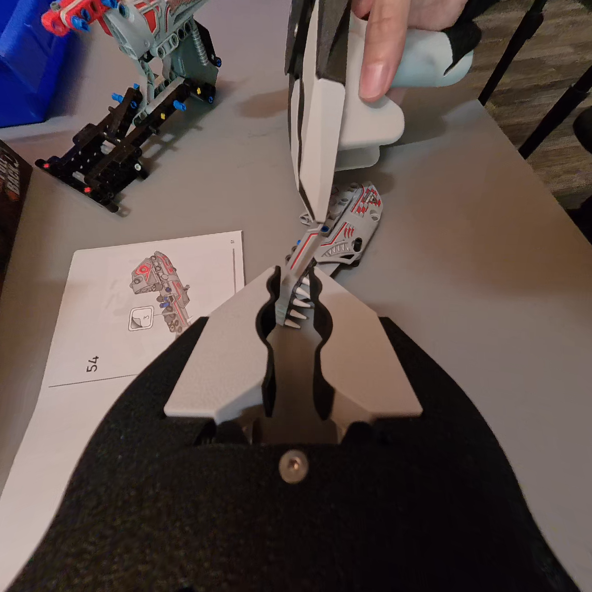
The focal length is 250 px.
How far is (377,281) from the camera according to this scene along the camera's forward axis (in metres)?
0.175

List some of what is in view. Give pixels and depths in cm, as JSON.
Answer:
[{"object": "dark box", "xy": [9, 192], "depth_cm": 19.8}, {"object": "partly built model", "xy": [128, 121], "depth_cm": 20.6}, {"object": "blue bin", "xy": [22, 64], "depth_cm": 21.5}, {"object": "open instruction booklet", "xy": [128, 304], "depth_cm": 17.2}, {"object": "grey table", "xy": [448, 320], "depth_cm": 16.3}]

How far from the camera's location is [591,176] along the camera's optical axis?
46.56 inches

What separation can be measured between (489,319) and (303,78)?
18.5 cm

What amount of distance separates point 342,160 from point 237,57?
241mm

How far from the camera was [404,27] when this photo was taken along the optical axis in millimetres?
120

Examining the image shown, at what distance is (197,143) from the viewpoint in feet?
0.765

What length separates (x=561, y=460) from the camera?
0.132 m

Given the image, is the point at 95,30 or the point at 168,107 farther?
the point at 95,30

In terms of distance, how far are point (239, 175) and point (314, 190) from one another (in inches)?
4.29

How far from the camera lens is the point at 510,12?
1.758 meters

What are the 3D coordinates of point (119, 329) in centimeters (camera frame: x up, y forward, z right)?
(-2.2, 16.5, -11.7)

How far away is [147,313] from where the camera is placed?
169mm

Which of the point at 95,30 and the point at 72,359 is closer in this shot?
the point at 72,359

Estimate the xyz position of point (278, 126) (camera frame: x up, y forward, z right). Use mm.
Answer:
(163, 240, -17)

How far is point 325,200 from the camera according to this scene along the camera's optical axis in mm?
139

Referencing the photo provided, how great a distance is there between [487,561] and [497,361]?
0.147 meters

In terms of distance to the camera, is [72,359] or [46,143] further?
[46,143]
